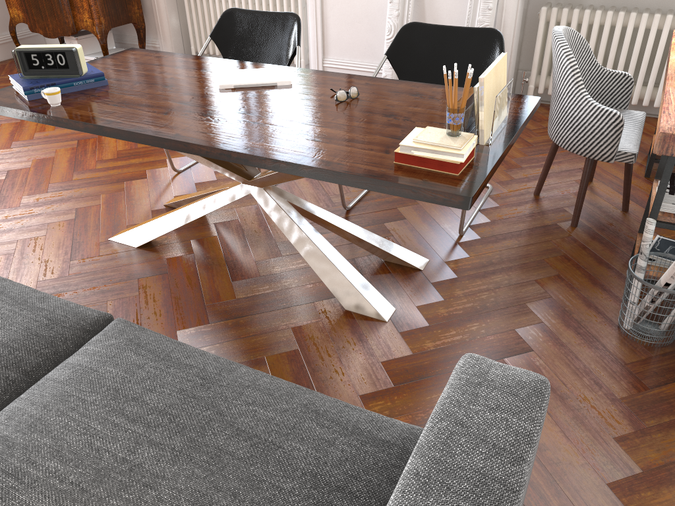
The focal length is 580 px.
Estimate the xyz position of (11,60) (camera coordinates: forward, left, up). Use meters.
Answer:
(6.08, 3.39, 2.13)

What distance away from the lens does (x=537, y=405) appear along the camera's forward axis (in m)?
1.15

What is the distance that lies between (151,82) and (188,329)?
3.86ft

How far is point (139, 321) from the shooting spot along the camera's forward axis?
95.2 inches

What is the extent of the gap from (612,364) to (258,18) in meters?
2.73

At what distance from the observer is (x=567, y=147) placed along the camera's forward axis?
9.33 ft

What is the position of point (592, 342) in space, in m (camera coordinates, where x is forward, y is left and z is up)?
(2.26, -0.99, -0.30)

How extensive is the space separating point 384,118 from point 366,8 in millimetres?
2851

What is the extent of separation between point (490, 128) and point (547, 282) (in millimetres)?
889

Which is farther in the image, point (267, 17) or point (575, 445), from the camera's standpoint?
point (267, 17)

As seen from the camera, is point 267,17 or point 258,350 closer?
point 258,350

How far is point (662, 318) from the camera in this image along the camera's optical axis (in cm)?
237

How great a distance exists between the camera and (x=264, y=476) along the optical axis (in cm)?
132

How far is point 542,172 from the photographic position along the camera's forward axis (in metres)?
3.22

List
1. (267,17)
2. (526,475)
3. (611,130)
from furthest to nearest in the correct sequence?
1. (267,17)
2. (611,130)
3. (526,475)

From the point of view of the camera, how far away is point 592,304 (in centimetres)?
246

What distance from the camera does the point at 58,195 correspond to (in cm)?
342

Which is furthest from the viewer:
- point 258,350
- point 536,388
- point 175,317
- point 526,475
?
point 175,317

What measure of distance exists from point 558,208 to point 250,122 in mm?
1816

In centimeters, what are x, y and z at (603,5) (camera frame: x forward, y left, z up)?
(417, -190, 186)

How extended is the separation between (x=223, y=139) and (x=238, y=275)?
2.60 ft

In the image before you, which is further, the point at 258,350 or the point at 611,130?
the point at 611,130

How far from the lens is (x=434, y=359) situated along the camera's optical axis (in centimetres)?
220
